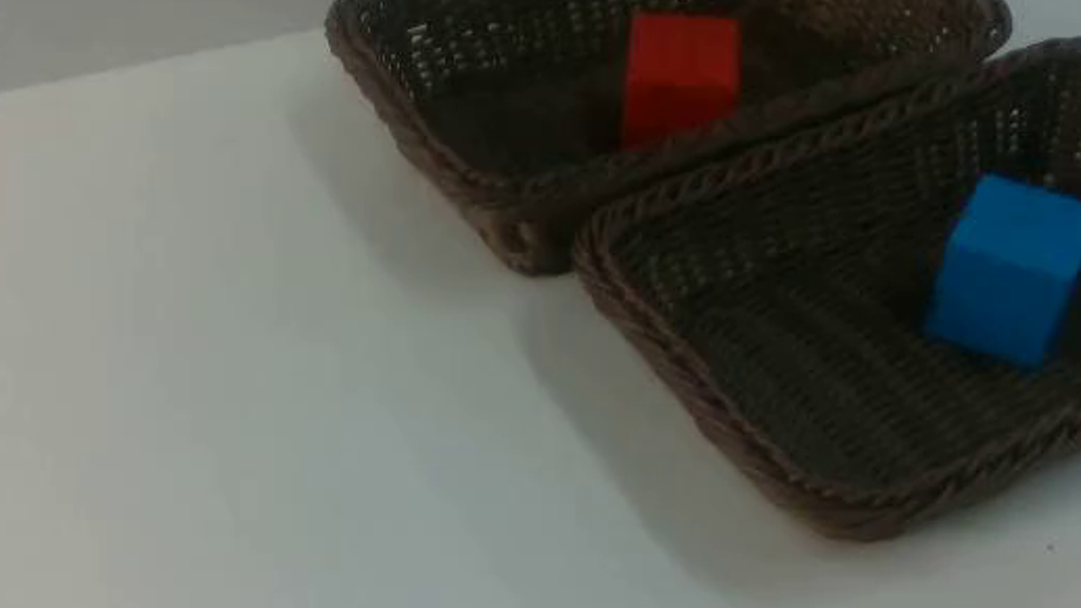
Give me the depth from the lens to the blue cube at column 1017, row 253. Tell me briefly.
Close to 498 millimetres.
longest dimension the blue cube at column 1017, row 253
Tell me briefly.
Roughly 68 millimetres.
